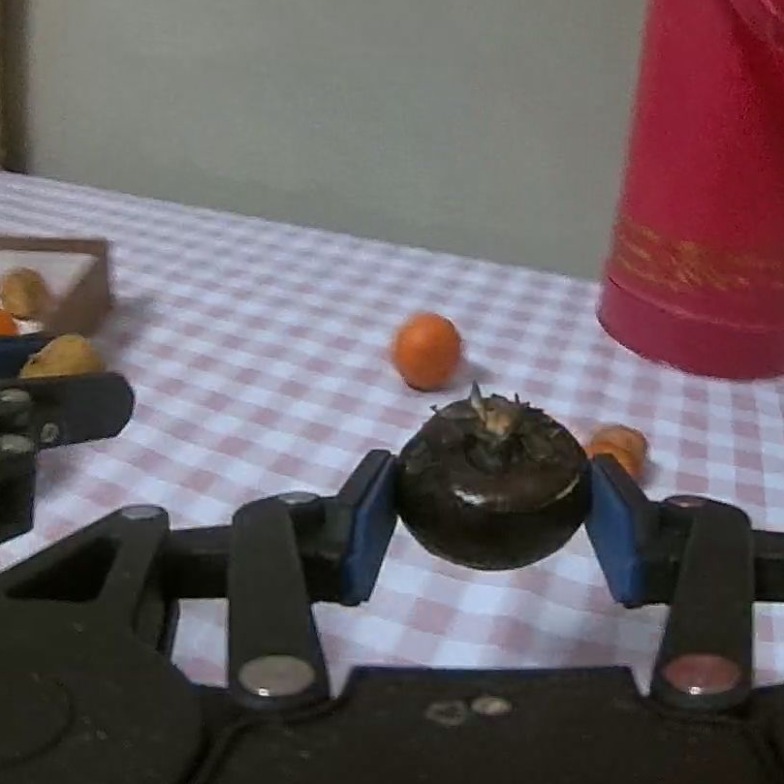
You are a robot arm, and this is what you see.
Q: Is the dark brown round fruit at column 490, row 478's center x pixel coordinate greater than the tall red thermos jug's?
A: no
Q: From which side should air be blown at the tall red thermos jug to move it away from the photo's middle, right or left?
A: left
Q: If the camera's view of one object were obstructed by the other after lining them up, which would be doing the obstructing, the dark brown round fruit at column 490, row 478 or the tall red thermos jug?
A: the dark brown round fruit
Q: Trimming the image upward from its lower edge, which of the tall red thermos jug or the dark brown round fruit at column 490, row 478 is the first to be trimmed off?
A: the dark brown round fruit
